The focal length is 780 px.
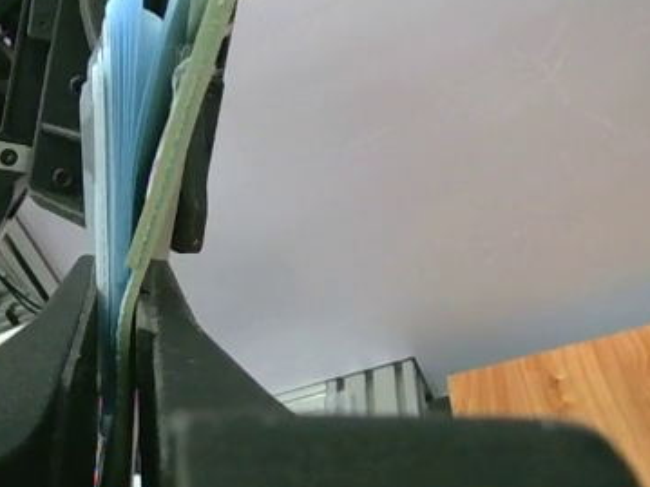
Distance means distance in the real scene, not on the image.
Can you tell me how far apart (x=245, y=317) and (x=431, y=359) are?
0.183 m

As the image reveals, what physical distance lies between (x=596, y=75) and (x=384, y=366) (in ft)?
1.091

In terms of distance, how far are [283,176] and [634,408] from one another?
1.068 feet

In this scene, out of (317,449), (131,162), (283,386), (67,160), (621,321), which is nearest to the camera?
(317,449)

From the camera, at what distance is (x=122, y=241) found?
0.388ft

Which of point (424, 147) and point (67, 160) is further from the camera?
point (424, 147)

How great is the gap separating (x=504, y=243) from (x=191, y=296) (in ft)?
0.967

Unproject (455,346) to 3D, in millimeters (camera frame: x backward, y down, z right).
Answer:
(-791, 96, 117)

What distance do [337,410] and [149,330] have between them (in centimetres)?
69.4

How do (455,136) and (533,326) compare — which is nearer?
(455,136)

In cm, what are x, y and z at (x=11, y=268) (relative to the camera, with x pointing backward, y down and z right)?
(-72.8, 2.7, -30.6)

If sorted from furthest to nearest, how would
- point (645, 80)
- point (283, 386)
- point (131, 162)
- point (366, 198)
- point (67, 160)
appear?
1. point (283, 386)
2. point (366, 198)
3. point (645, 80)
4. point (67, 160)
5. point (131, 162)

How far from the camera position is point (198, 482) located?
33 millimetres

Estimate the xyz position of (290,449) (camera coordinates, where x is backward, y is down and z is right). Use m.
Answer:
(-0.034, 0.009, -0.002)

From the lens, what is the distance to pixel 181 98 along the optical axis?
113 millimetres

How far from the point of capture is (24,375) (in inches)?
3.34

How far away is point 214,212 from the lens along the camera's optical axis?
72.9cm

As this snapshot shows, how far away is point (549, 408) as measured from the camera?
690 millimetres

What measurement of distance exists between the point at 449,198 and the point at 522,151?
0.071m

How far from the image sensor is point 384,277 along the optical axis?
757mm

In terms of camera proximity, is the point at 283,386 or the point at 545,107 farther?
the point at 283,386

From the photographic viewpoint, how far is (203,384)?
0.286 feet

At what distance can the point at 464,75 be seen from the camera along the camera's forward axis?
2.150 ft
